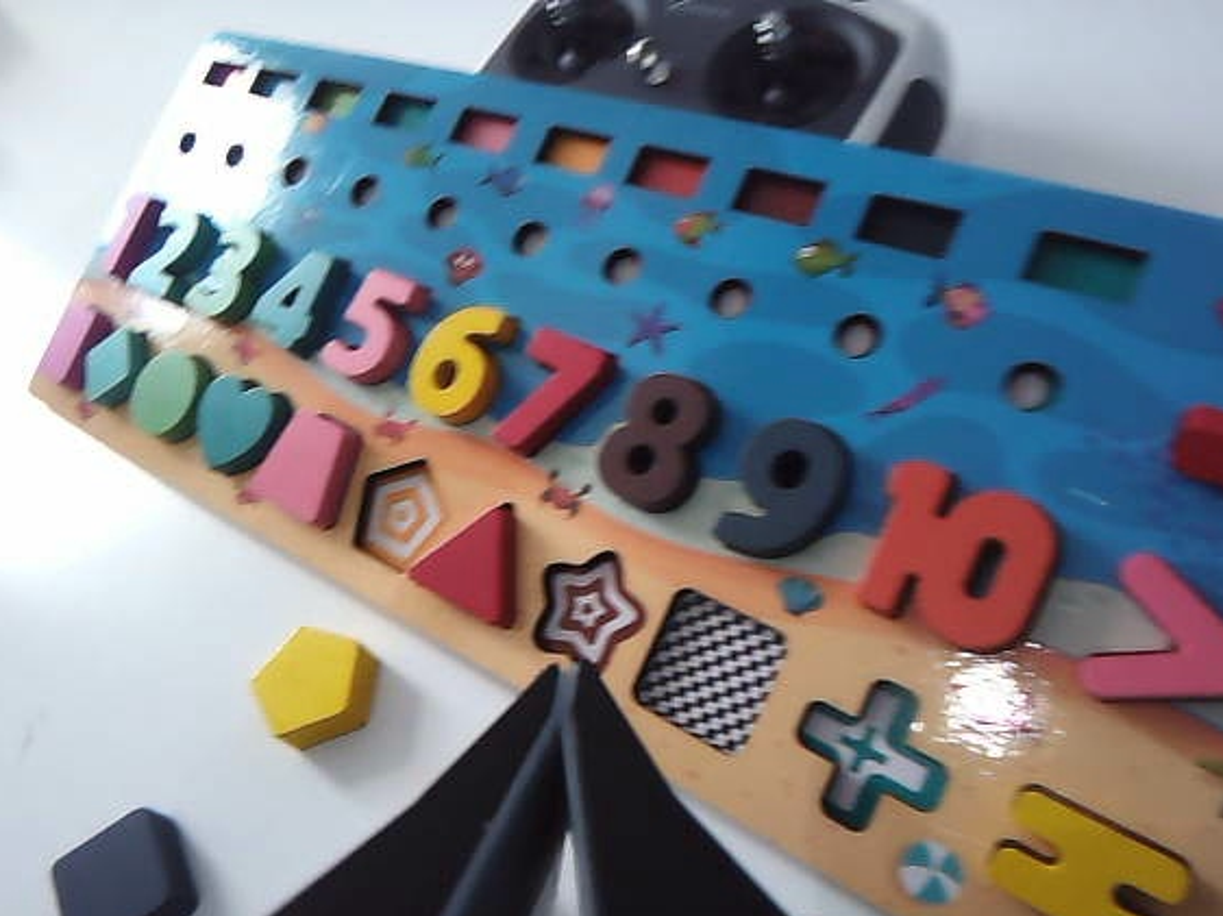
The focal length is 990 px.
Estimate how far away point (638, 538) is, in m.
0.271
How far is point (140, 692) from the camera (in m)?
0.320
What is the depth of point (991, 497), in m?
0.228
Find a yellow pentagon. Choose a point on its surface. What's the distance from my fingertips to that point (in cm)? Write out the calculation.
Where the fingertips would meet: pixel (566, 695), depth: about 13.7 cm
Yellow pentagon: pixel (316, 684), depth: about 28.8 cm
Forward = object depth - fingertip depth = 28.8 - 13.7 = 15.1 cm
Right of the fingertips: about -8.2 cm
Down from the fingertips: about 2.3 cm
Straight-line distance = sqrt(forward^2 + right^2 + down^2) = sqrt(15.1^2 + (-8.2)^2 + 2.3^2) = 17.3 cm
